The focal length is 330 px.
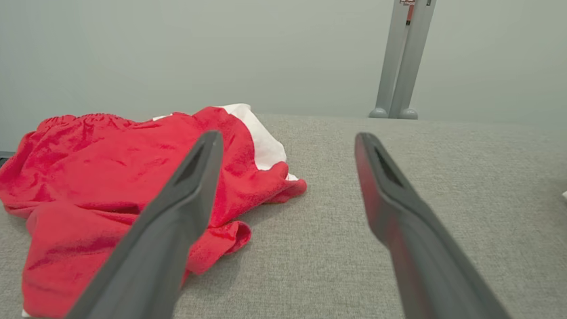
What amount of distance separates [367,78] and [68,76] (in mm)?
658

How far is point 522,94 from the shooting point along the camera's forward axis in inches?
27.68

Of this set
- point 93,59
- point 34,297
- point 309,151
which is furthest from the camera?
point 93,59

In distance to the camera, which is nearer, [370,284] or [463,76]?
[370,284]

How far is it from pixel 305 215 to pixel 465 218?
131 mm

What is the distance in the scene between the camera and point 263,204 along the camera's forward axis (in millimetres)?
283

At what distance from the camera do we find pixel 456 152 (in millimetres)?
363

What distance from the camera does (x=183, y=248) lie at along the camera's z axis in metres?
0.077

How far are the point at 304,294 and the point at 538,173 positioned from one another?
27.9cm

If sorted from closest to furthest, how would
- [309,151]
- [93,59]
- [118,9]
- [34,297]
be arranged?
1. [34,297]
2. [309,151]
3. [118,9]
4. [93,59]

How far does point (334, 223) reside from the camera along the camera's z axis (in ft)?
0.881

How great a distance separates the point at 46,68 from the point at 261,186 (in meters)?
0.702

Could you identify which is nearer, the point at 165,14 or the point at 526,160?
the point at 526,160

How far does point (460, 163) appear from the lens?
343 millimetres

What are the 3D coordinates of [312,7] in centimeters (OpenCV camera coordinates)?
(5.7, -29.5, 61.6)

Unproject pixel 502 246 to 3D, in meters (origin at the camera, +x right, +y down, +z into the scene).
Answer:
(0.165, 0.065, 0.256)

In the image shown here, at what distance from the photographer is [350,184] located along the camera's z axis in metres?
0.307

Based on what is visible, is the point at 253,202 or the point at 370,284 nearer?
the point at 370,284

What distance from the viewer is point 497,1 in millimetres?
598

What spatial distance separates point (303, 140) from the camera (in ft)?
1.231

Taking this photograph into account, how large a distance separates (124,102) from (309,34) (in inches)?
17.54

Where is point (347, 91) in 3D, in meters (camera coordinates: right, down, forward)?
(0.139, -0.150, 0.713)

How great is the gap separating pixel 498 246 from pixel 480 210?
0.126ft
